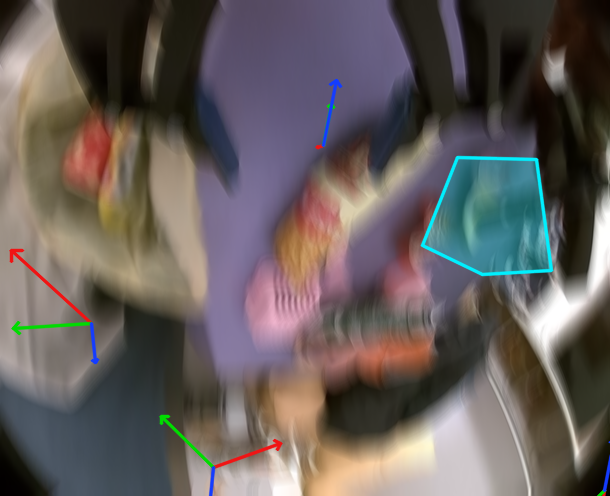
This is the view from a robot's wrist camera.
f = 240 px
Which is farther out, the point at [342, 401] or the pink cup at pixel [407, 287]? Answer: the point at [342, 401]
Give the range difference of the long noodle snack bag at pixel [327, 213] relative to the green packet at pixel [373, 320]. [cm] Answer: -9.5 cm
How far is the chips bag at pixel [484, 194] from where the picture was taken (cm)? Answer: 18.6 cm
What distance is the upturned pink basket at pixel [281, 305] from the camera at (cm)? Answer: 18.8 cm
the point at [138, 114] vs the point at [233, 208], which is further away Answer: the point at [233, 208]
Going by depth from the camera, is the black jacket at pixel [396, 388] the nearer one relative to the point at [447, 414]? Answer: yes
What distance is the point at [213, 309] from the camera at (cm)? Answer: 22.6 cm
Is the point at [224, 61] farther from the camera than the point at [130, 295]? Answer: no
